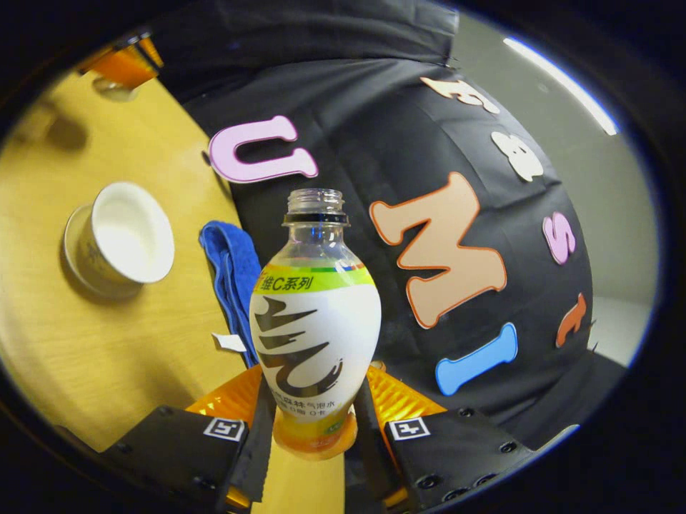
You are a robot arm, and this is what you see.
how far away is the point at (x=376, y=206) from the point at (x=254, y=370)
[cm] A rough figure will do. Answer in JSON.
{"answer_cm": 56}
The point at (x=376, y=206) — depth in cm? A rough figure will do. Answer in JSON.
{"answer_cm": 60}
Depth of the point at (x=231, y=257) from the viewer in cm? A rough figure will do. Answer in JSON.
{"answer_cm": 36}
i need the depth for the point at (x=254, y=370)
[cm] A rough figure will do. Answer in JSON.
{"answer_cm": 11}
